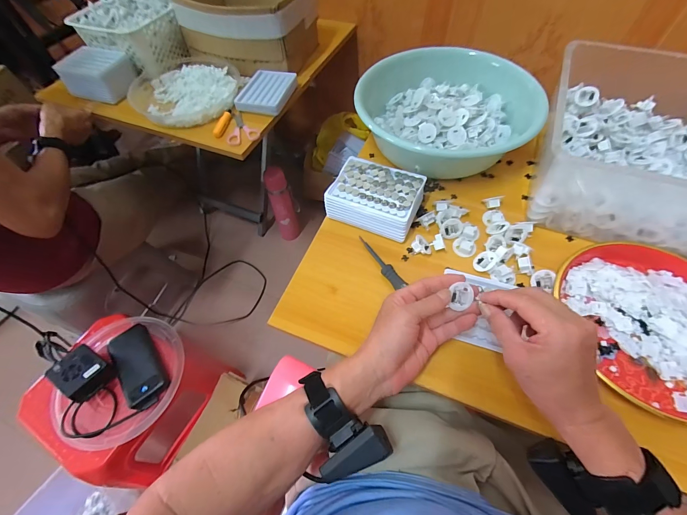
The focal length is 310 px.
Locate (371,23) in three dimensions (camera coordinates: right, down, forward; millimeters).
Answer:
(71, -594, 783)

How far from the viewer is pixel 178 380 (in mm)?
568

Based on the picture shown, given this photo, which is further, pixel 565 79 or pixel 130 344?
pixel 130 344

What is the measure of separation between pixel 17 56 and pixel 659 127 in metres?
1.430

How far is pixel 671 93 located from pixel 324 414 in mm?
881

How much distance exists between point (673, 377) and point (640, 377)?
0.101 ft

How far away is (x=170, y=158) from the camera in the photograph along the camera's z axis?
97.1 centimetres

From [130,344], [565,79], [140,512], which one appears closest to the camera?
[140,512]

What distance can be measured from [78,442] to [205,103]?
0.626 metres

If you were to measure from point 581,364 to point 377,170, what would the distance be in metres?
0.340

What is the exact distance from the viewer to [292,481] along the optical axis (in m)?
0.294

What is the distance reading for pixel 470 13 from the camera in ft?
2.282

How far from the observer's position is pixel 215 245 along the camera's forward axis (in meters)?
1.026

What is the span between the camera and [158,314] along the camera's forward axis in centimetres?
84.2

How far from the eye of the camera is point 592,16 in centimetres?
61.6

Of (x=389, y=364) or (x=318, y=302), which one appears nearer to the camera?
(x=389, y=364)

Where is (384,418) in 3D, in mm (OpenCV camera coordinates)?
(47, 188, 361)

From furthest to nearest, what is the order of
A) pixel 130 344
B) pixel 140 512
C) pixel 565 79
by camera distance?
1. pixel 130 344
2. pixel 565 79
3. pixel 140 512

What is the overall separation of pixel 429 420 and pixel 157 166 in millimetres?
997

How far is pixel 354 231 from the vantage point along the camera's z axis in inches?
18.77

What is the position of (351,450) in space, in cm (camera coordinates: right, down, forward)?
(0.8, 18.4, 29.5)

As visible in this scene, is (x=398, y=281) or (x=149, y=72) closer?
(x=398, y=281)

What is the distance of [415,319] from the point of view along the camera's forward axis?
318mm
